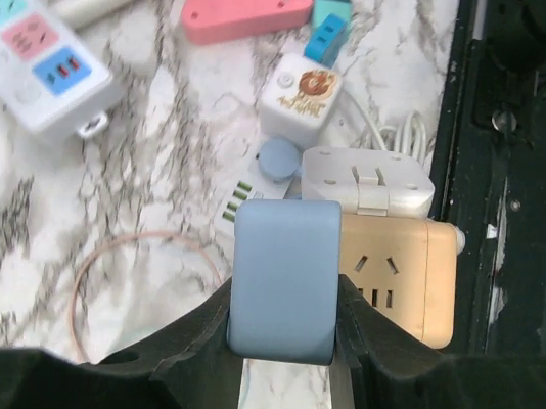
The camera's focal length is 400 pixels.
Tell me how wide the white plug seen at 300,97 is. ~2.4 inches.
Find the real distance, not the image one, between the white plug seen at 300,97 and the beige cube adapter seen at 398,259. ~8.7 inches.
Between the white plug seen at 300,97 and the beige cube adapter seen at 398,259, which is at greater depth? The white plug.
